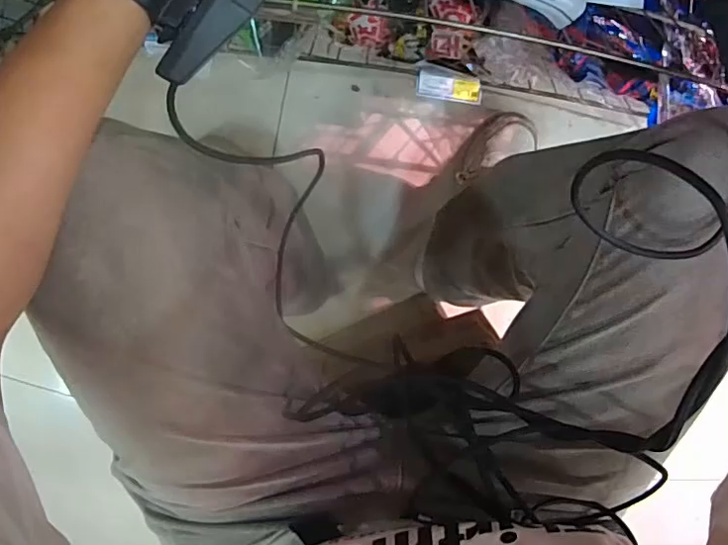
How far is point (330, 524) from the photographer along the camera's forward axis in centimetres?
43.8

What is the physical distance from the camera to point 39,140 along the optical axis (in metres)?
0.251

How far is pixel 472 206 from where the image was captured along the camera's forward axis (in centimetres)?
68.6

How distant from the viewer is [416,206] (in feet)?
2.849

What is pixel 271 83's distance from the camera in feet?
2.730
